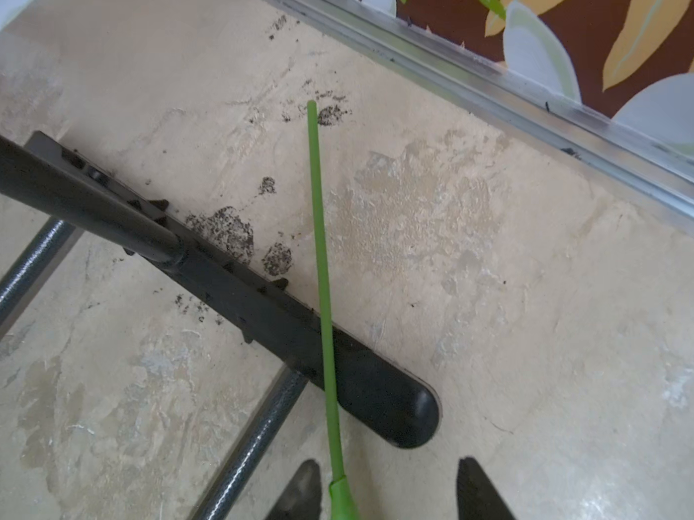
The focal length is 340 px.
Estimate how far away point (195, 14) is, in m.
0.270
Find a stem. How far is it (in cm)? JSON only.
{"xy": [313, 106], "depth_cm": 22.4}
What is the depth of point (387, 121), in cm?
21.1
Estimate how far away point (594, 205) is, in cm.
17.7
